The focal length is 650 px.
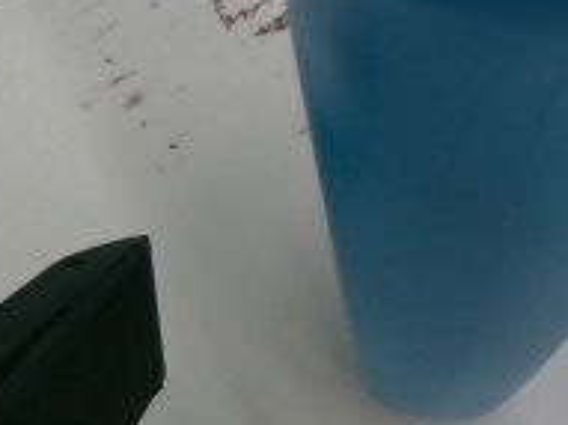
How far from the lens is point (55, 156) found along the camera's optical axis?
0.715 feet

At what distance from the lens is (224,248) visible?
197 millimetres

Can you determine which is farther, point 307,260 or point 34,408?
point 307,260

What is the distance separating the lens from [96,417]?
0.273 feet

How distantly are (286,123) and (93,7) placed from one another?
3.34 inches

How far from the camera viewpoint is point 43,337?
75mm

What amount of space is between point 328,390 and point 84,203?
9.4 centimetres

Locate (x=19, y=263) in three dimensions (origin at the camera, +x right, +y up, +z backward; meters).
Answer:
(-0.076, -0.015, -0.205)

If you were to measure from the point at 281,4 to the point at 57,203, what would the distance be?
0.326ft

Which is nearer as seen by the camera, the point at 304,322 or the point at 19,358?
the point at 19,358

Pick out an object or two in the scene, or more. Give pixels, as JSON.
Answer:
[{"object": "blue plastic bottle", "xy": [510, 123]}]

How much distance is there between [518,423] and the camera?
163 mm

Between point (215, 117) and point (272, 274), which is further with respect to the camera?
point (215, 117)

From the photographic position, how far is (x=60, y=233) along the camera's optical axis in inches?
8.13

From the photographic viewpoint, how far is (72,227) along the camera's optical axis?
20.7cm

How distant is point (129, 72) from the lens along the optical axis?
0.746 feet

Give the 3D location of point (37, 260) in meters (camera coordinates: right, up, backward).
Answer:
(-0.071, -0.014, -0.204)

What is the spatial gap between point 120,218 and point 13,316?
0.13 metres
